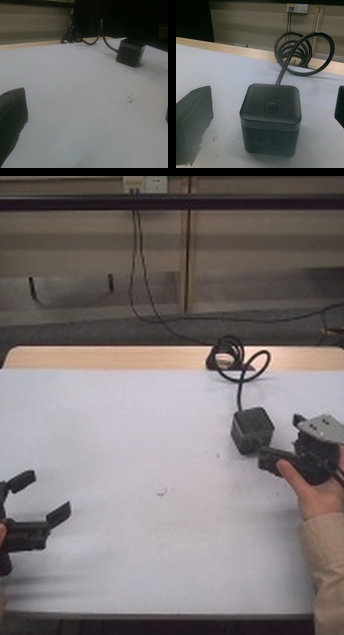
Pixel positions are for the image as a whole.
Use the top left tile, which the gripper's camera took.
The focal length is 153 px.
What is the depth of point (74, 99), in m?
0.248
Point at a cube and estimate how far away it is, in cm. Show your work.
Pixel: (130, 52)
Edges: (118, 48), (141, 56)
Apparent size = √((141 - 118)² + (56 - 48)²) = 24 px
True size ≈ 6.3 cm
Depth = focal length · true size / apparent size = 153 · 6.3 / 24 = 40.2 cm
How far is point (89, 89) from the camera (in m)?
0.281
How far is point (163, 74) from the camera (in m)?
0.396
